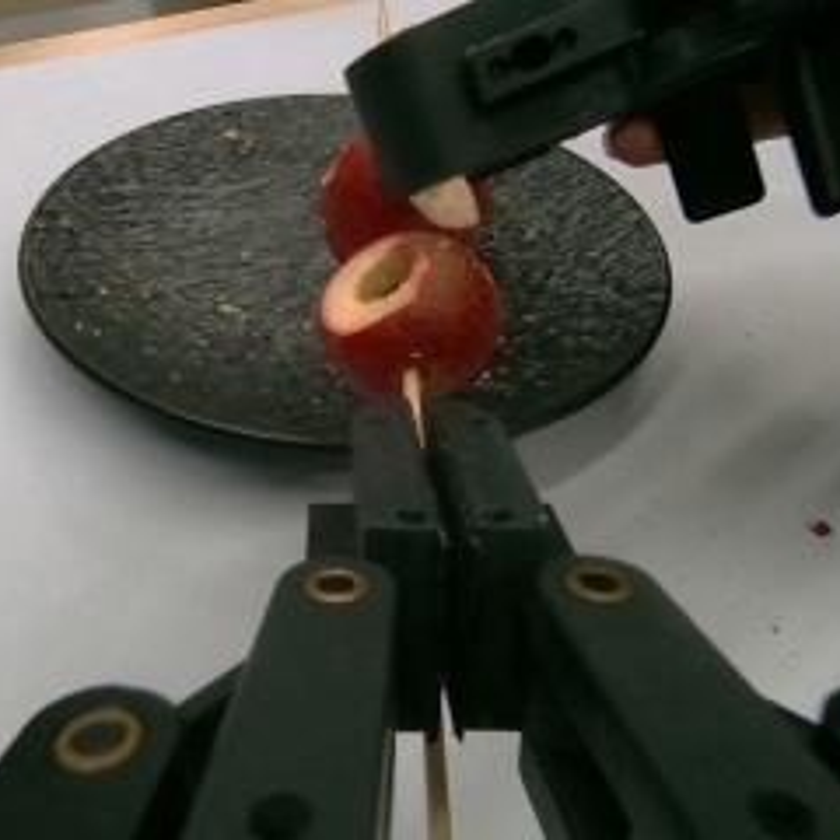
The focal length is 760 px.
Of the round black plate @ [176, 264] and the fruit @ [407, 306], the camera is closer to the fruit.
The width of the fruit @ [407, 306] is 32 millimeters.
